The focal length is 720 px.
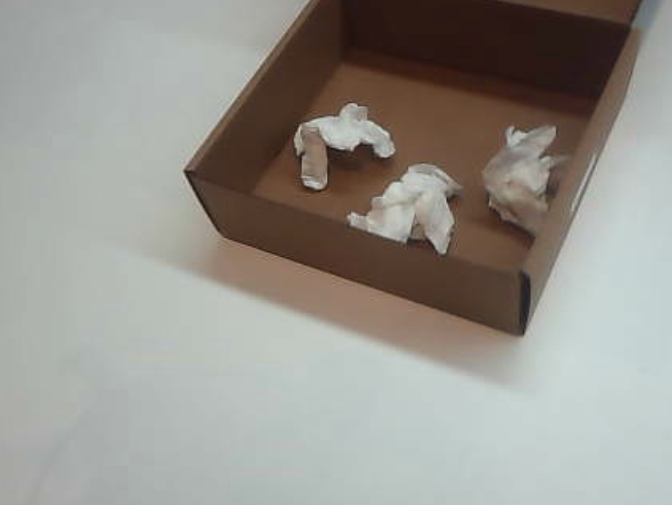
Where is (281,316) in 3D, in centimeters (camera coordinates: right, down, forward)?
(-3.1, 3.8, 42.2)

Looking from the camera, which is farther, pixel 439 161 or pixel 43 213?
pixel 43 213

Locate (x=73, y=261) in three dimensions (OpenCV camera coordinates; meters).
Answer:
(-0.170, 0.006, 0.477)

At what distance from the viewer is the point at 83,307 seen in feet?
1.492

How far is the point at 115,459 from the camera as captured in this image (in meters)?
0.392

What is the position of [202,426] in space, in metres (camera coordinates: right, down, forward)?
(-0.072, 0.094, 0.393)

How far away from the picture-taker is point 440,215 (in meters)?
0.412

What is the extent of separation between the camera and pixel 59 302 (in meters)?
0.460

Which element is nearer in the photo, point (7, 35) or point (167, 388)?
point (167, 388)

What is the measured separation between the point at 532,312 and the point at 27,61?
459 mm

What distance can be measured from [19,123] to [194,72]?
0.452 ft

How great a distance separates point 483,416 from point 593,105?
222mm

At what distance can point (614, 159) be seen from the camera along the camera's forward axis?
1.436ft

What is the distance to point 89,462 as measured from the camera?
0.394m

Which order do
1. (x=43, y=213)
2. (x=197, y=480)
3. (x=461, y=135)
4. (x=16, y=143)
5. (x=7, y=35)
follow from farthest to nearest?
1. (x=7, y=35)
2. (x=16, y=143)
3. (x=43, y=213)
4. (x=461, y=135)
5. (x=197, y=480)

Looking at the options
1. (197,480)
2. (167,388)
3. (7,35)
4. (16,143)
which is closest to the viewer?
(197,480)

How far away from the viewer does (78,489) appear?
1.268 ft

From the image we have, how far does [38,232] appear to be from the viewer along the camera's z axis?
497 millimetres

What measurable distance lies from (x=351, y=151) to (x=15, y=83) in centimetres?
29.6

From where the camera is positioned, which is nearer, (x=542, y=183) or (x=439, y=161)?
(x=542, y=183)

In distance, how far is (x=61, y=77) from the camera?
1.919ft

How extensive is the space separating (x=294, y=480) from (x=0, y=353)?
0.678ft

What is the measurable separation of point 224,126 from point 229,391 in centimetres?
15.4
